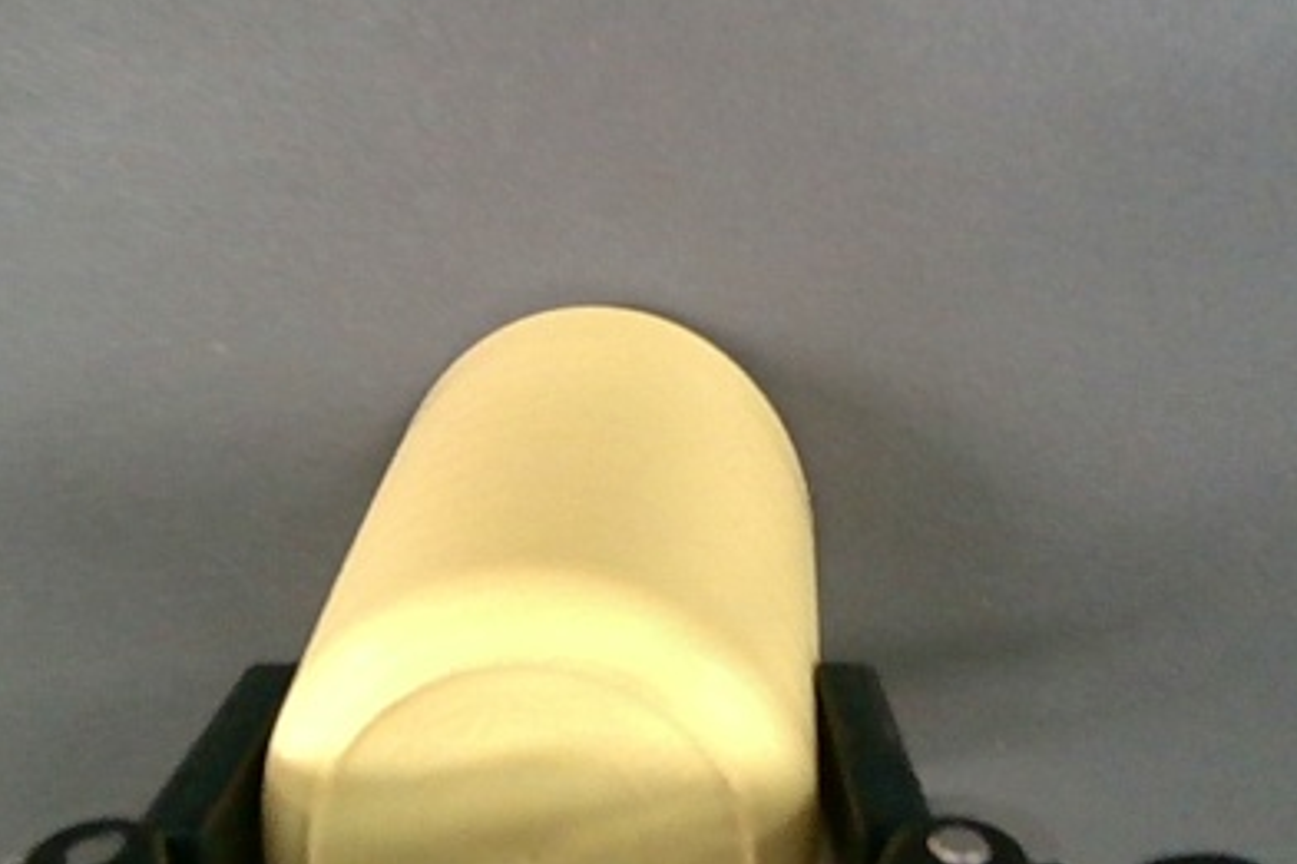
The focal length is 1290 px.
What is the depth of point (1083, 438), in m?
0.205
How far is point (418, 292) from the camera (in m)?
0.204
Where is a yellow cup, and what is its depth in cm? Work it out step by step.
Pixel: (537, 782)
Edge pixels: (292, 693), (808, 693)
Size in pixels = 808 - 292 = 516 px
Actual size ≈ 5.4 cm
Depth = focal length × actual size / size in pixels = 1290 × 5.4 / 516 = 13.5 cm
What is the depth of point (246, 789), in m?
0.135
